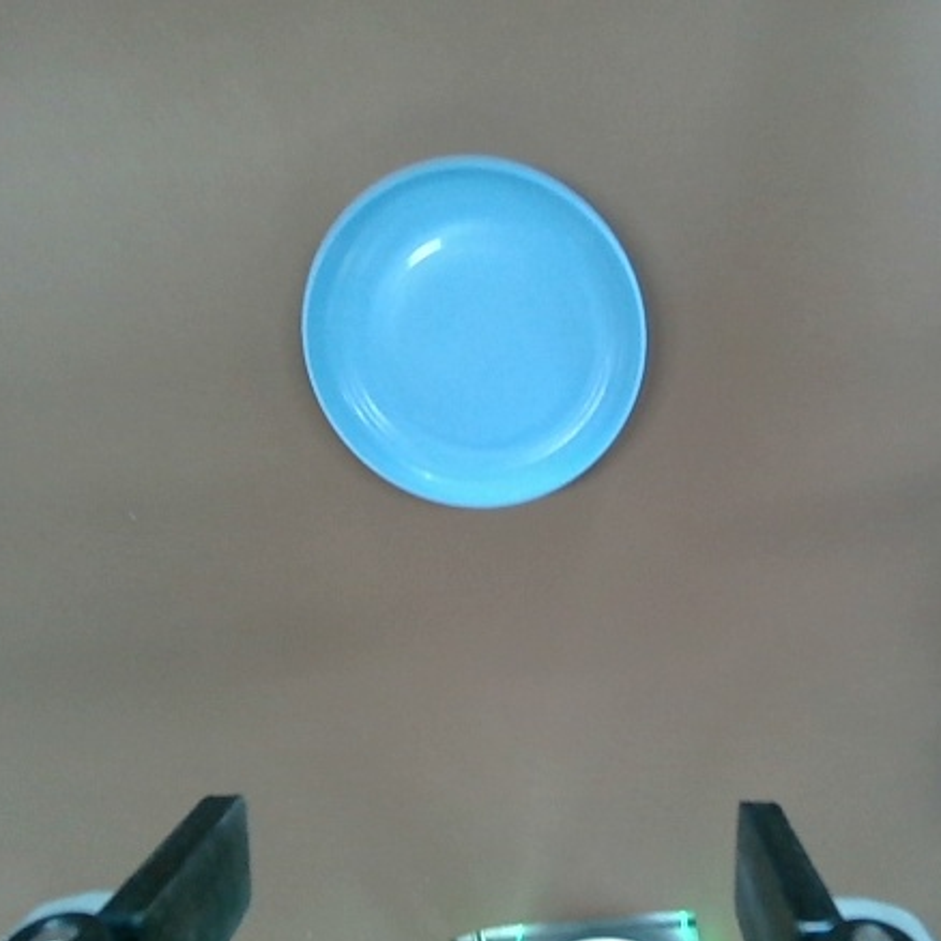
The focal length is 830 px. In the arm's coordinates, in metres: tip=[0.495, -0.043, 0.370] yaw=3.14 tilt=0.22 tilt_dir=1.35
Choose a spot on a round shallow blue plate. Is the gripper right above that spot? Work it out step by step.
Round shallow blue plate: pixel (475, 331)
Where the gripper would land: (559, 421)
Gap right in the image ≈ -0.049 m
Gap up in the image ≈ 0.055 m
Image right, in the arm's axes = (cos(yaw), sin(yaw)) = (cos(3.14), sin(3.14)) = (-1.000, 0.002)
Image up, in the arm's axes = (-sin(yaw), cos(yaw)) = (-0.002, -1.000)
Move = gap right × image right + gap up × image up = -0.049 × (-1.000, 0.002) + 0.055 × (-0.002, -1.000) = (0.049, -0.055) m
Goal = tip + move = (0.495, -0.043) + (0.049, -0.055) = (0.544, -0.098) m
Distance to move = √(0.049² + (-0.055)²) = 0.074 m
Lined up (within 0.02 m)? 0.074 ≥ 0.02, so no
